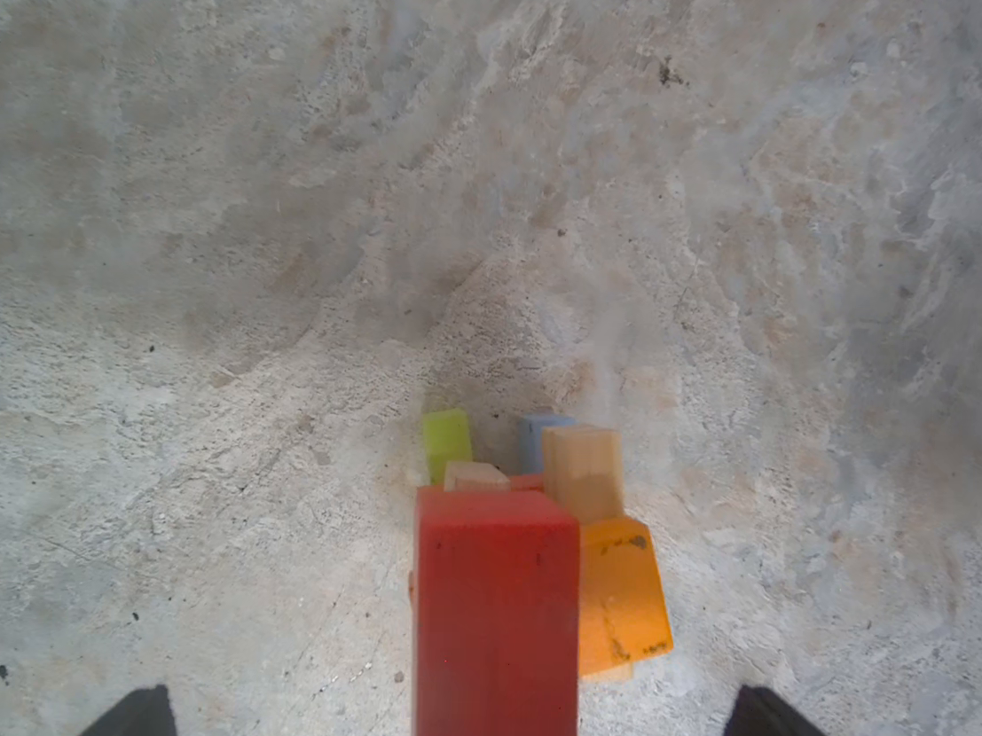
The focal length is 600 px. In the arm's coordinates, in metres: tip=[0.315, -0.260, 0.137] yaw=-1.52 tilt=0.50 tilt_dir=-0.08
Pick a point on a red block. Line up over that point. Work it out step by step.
Red block: pixel (494, 544)
Where the gripper would land: (442, 689)
Offset right in the picture ≈ 0.009 m
Offset up in the picture ≈ 0.024 m
Picture right, in the arm's axes = (cos(yaw), sin(yaw)) = (cos(-1.52), sin(-1.52)) = (0.051, -0.999)
Picture up, in the arm's axes = (-sin(yaw), cos(yaw)) = (0.999, 0.051)
Move = offset right × picture right + offset up × picture up = 0.009 × (0.051, -0.999) + 0.024 × (0.999, 0.051) = (0.024, -0.008) m
Target = tip + move = (0.315, -0.260) + (0.024, -0.008) = (0.339, -0.268) m
Distance to move = √(0.024² + (-0.008)²) = 0.025 m
Lined up to begin with (within 0.02 m)? 0.025 ≥ 0.02, so no
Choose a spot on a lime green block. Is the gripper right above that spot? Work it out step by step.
Lime green block: pixel (447, 444)
Where the gripper would land: (442, 689)
Offset right in the picture ≈ 0.008 m
Offset up in the picture ≈ 0.034 m
Picture right, in the arm's axes = (cos(yaw), sin(yaw)) = (cos(-1.52), sin(-1.52)) = (0.051, -0.999)
Picture up, in the arm's axes = (-sin(yaw), cos(yaw)) = (0.999, 0.051)
Move = offset right × picture right + offset up × picture up = 0.008 × (0.051, -0.999) + 0.034 × (0.999, 0.051) = (0.034, -0.006) m
Target = tip + move = (0.315, -0.260) + (0.034, -0.006) = (0.349, -0.266) m
Distance to move = √(0.034² + (-0.006)²) = 0.035 m
Lined up (within 0.02 m)? 0.035 ≥ 0.02, so no
